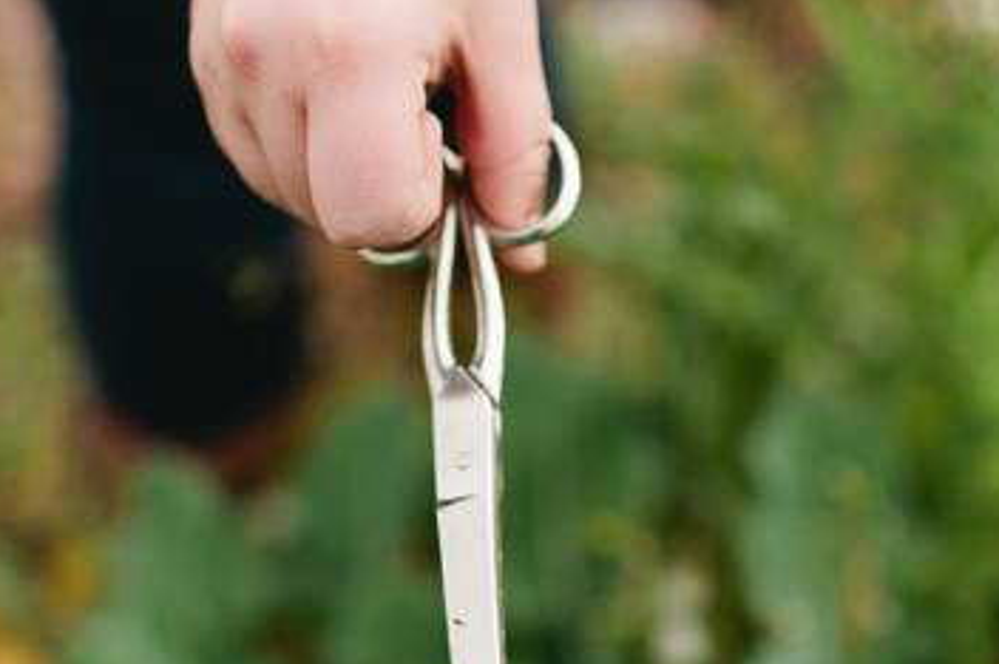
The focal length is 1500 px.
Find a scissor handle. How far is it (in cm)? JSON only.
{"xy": [492, 231], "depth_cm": 39.8}
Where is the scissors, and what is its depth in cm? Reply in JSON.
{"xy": [475, 463], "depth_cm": 36.8}
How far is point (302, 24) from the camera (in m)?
0.331
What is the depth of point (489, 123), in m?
0.370
